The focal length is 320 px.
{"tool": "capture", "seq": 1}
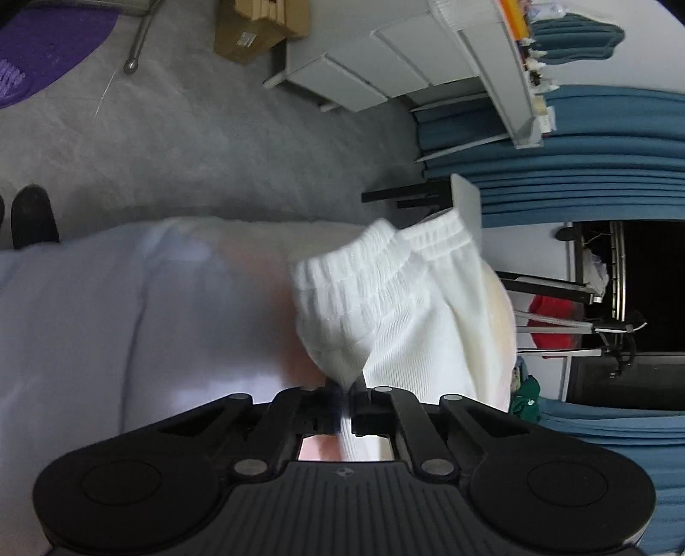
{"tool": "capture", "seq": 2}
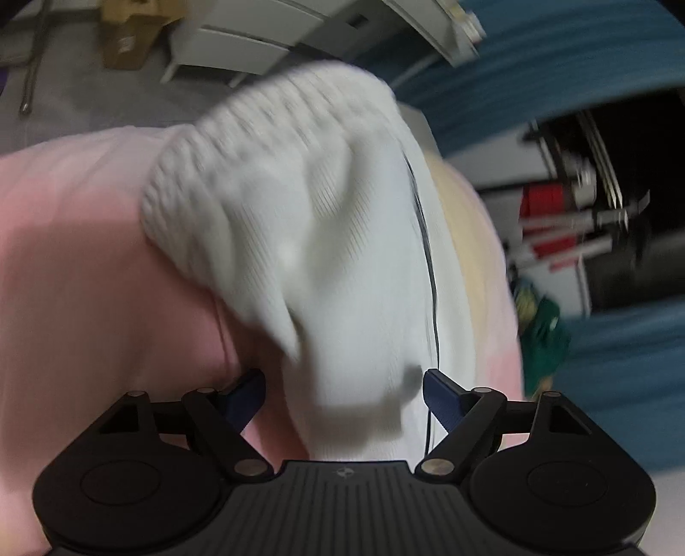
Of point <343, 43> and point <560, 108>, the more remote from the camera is point <343, 43>.
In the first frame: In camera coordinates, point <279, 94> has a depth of 100 centimetres.
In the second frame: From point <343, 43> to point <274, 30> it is 97 centimetres.
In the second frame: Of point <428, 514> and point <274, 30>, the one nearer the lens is point <428, 514>.
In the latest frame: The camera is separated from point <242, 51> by 80 centimetres.
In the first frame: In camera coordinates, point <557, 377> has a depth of 169 centimetres.
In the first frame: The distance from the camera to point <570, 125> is 134 centimetres.
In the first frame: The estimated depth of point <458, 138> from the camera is 174 centimetres.
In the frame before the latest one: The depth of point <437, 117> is 179 centimetres.
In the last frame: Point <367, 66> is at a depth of 158 centimetres.
